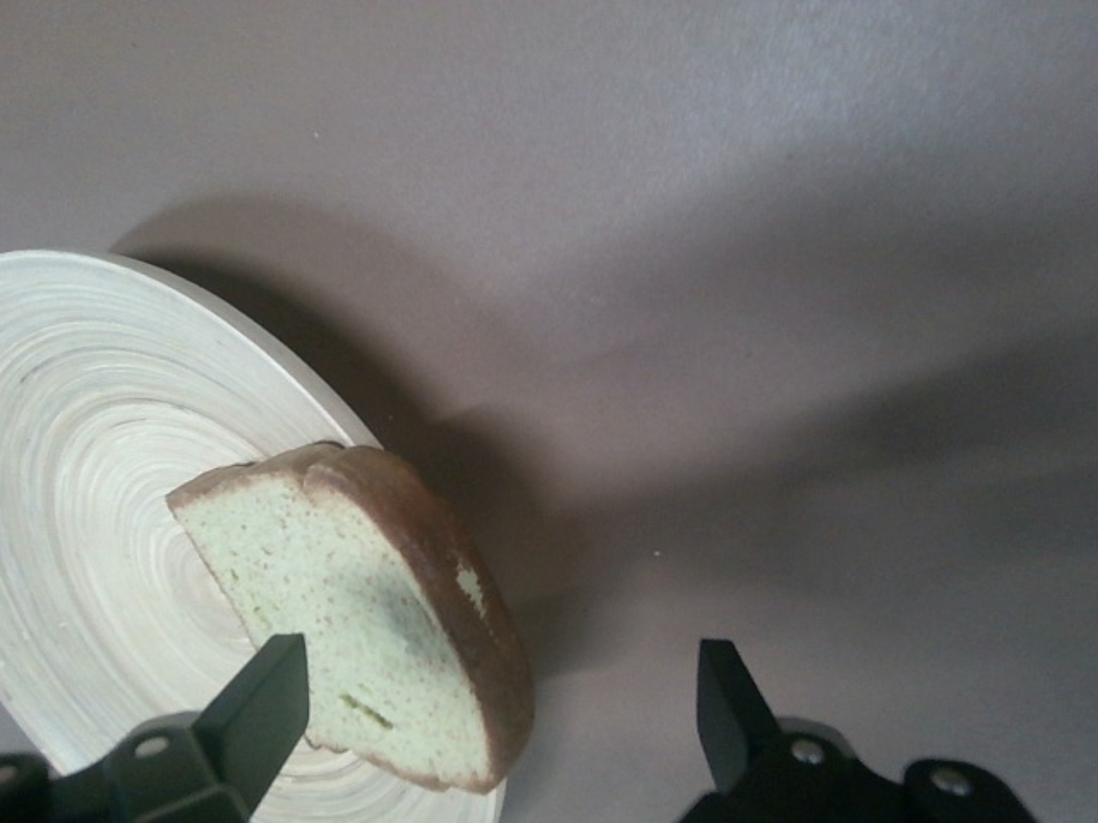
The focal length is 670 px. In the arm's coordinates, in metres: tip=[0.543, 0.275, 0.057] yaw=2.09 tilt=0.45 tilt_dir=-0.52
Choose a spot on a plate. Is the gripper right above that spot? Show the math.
Plate: pixel (139, 384)
Going straight down, the gripper lands at: (590, 538)
Error right in the image: about -0.171 m
Error up in the image: about 0.040 m
Image right, in the arm's axes = (cos(yaw), sin(yaw)) = (cos(2.09), sin(2.09)) = (-0.496, 0.868)
Image up, in the arm's axes = (-sin(yaw), cos(yaw)) = (-0.868, -0.496)
Move = error right * image right + error up * image up = -0.171 * (-0.496, 0.868) + 0.040 * (-0.868, -0.496) = (0.050, -0.168) m
New position = tip + move = (0.543, 0.275) + (0.050, -0.168) = (0.593, 0.107) m
Length of the move = sqrt(0.050^2 + (-0.168)^2) = 0.175 m
Lined up (within 0.02 m)? 0.175 >= 0.02, so no
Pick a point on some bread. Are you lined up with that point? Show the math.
Bread: pixel (326, 540)
Going straight down, the gripper lands at: (590, 538)
Error right in the image: about -0.056 m
Error up in the image: about 0.018 m
Image right, in the arm's axes = (cos(yaw), sin(yaw)) = (cos(2.09), sin(2.09)) = (-0.496, 0.868)
Image up, in the arm's axes = (-sin(yaw), cos(yaw)) = (-0.868, -0.496)
Move = error right * image right + error up * image up = -0.056 * (-0.496, 0.868) + 0.018 * (-0.868, -0.496) = (0.012, -0.058) m
New position = tip + move = (0.543, 0.275) + (0.012, -0.058) = (0.555, 0.217) m
Length of the move = sqrt(0.012^2 + (-0.058)^2) = 0.059 m
Lined up (within 0.02 m)? 0.059 >= 0.02, so no
